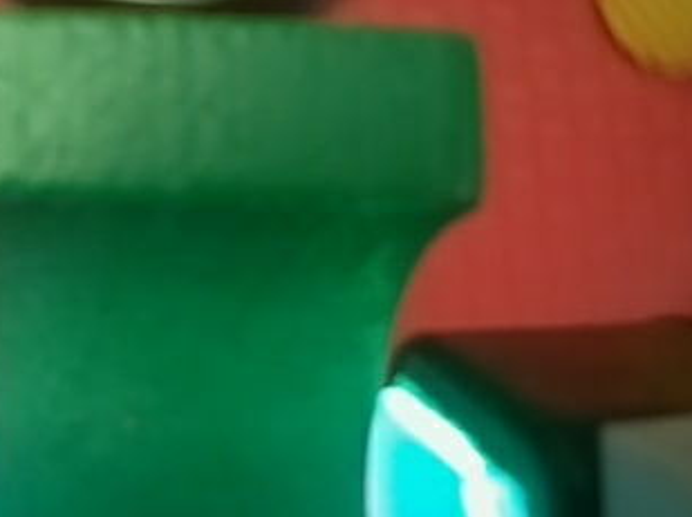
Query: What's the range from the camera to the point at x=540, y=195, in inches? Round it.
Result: 6 inches.
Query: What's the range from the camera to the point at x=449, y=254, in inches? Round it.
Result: 6 inches.
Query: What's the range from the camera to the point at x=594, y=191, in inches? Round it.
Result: 7 inches.
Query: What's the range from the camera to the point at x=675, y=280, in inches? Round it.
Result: 7 inches.
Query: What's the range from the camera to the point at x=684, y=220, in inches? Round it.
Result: 7 inches.
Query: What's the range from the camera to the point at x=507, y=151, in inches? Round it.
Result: 6 inches.
